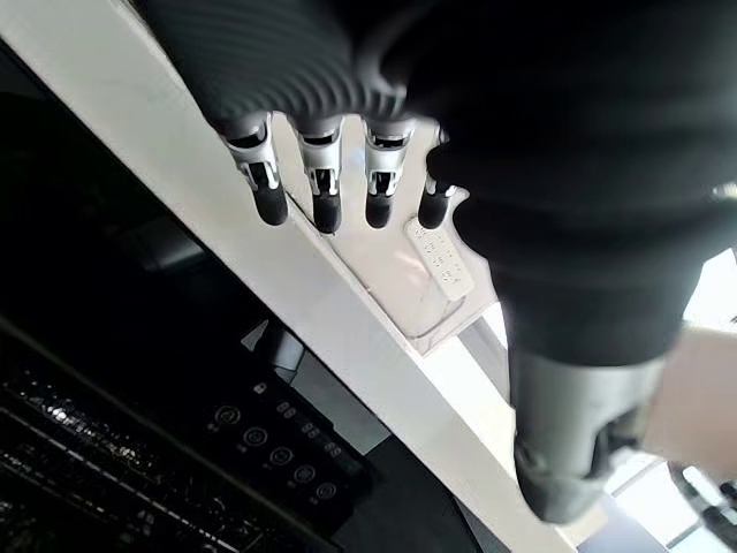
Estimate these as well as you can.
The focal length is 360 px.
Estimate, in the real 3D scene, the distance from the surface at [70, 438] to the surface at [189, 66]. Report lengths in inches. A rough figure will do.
Just about 10 in.

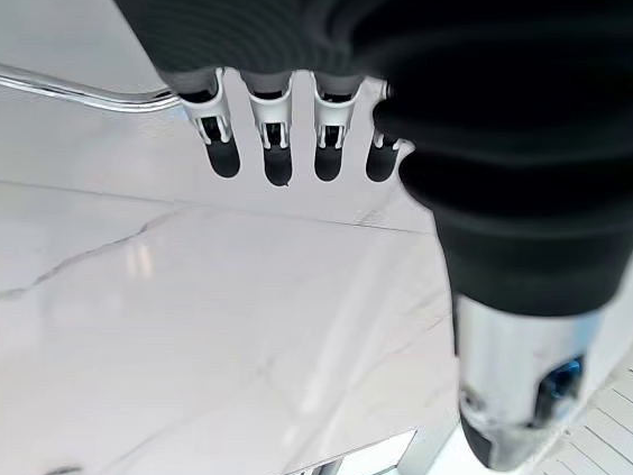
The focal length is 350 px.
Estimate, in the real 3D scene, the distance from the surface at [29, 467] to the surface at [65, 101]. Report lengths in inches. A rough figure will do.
Just about 27 in.

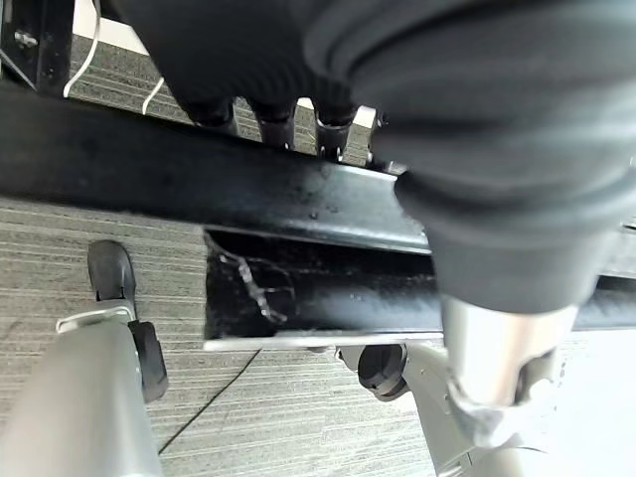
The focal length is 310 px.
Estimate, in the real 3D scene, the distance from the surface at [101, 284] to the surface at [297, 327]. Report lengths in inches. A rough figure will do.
Just about 23 in.

